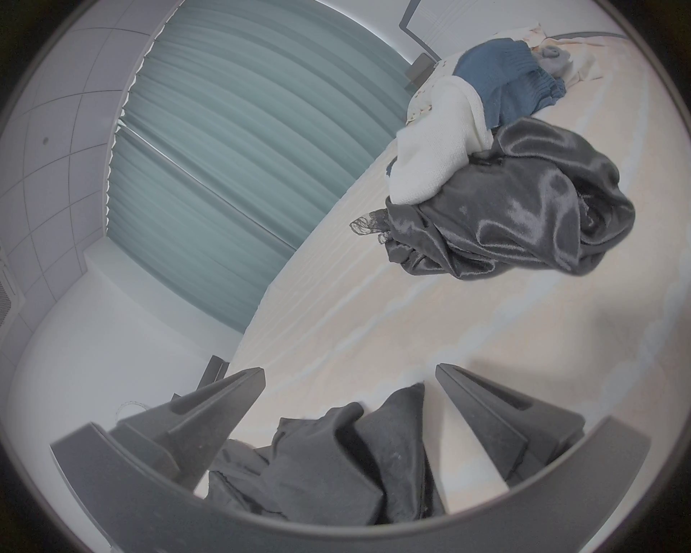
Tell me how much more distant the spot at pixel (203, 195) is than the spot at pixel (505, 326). I'd say 1205 millimeters.
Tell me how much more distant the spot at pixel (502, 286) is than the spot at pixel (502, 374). I'd say 28 millimeters.
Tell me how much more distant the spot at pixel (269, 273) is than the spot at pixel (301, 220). I'd say 298 millimeters.
